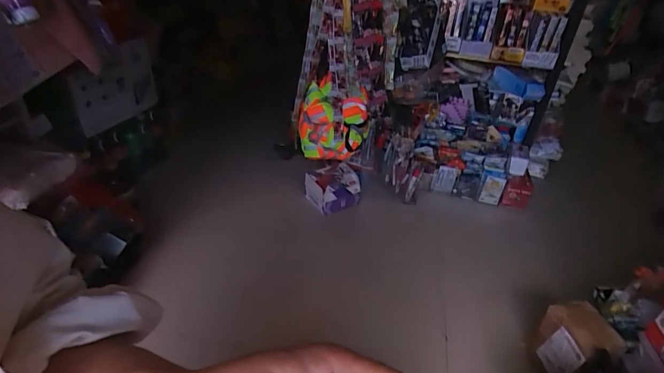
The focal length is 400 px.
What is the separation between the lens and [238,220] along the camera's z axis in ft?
4.650

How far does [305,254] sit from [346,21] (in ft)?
2.615

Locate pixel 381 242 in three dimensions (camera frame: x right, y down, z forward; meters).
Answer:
(0.183, 0.205, 1.453)

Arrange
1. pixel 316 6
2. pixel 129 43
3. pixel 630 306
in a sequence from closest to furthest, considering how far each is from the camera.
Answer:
pixel 630 306, pixel 316 6, pixel 129 43

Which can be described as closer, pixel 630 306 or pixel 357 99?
pixel 630 306

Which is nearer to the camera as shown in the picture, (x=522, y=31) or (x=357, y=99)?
(x=357, y=99)

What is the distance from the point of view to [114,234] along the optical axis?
36.40 inches

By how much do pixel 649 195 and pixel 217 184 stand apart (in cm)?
146.3

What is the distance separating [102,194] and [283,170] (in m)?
0.565

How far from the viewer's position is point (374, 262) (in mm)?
1475

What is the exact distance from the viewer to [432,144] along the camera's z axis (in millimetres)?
1389

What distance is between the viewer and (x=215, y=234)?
1.416 meters

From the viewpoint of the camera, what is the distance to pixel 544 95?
56.28 inches

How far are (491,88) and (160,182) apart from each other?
1.183 m

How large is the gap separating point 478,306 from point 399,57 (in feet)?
2.734

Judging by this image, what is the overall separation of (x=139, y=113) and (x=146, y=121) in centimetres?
3.2

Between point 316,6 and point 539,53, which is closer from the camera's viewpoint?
point 316,6

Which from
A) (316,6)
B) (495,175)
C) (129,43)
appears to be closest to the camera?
(316,6)

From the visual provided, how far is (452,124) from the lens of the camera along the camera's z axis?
4.803 ft

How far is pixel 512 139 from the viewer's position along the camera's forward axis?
1.395 m

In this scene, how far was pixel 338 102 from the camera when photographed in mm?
1160

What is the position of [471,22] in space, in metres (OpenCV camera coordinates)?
(0.502, -0.593, 1.429)

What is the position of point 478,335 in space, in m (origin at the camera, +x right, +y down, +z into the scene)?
(0.352, 0.358, 0.950)
